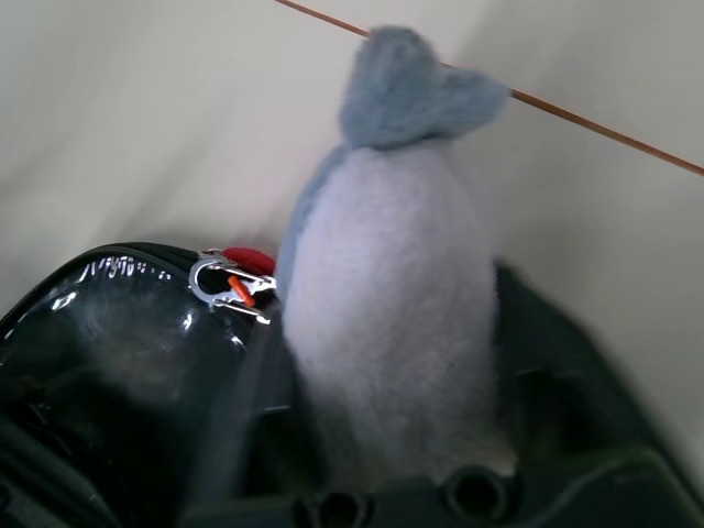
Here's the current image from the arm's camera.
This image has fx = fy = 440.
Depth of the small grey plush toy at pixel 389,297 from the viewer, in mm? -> roughly 66 mm
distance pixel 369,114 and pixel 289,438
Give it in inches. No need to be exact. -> roughly 2 in
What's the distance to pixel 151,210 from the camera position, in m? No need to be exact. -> roughly 0.18 m
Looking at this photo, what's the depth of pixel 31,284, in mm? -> roughly 188 mm
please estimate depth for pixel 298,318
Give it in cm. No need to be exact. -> roughly 7 cm
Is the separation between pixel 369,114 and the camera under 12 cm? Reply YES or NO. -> YES
